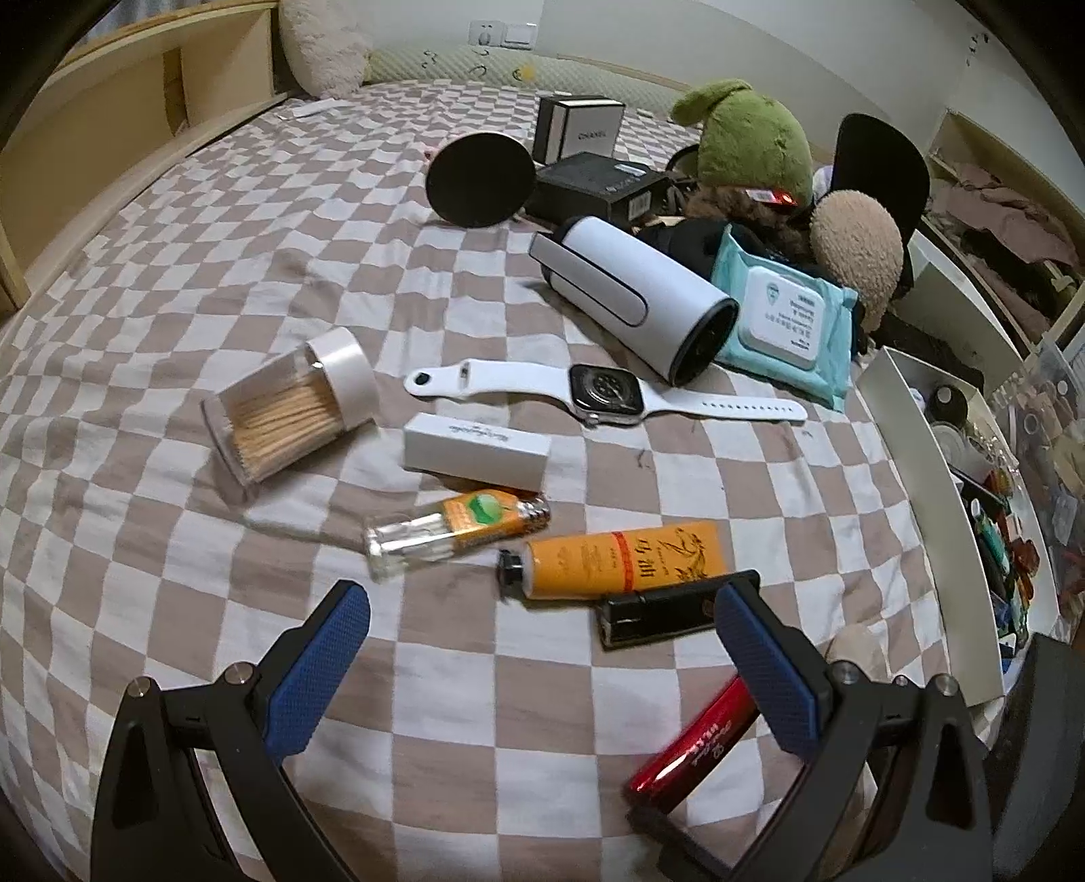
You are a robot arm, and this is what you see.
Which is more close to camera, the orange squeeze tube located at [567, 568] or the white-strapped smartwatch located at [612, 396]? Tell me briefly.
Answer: The orange squeeze tube, by the look of it.
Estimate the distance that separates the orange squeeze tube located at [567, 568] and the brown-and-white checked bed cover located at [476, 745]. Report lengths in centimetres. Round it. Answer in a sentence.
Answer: That's roughly 8cm.
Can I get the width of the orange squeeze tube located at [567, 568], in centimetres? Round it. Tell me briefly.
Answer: 3cm, roughly.
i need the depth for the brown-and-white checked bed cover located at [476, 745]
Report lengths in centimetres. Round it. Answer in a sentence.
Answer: Its depth is about 13cm.
